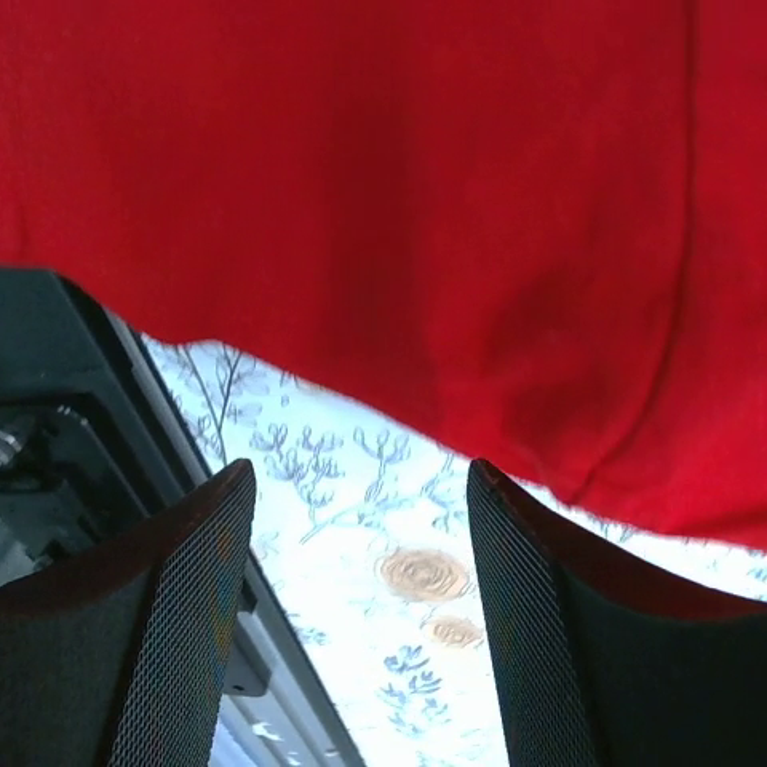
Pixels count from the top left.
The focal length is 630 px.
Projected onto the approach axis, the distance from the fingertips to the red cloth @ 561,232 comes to 31 mm.
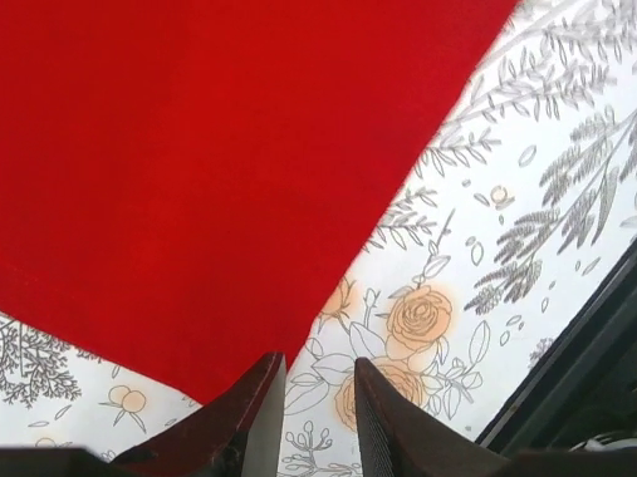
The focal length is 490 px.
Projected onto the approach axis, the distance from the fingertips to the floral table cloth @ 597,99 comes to 86 mm.
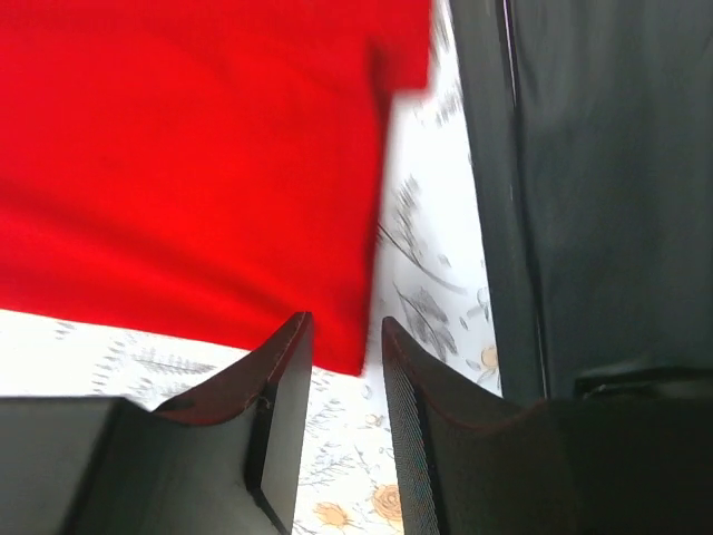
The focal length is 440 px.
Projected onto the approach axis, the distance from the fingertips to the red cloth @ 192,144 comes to 68 mm.
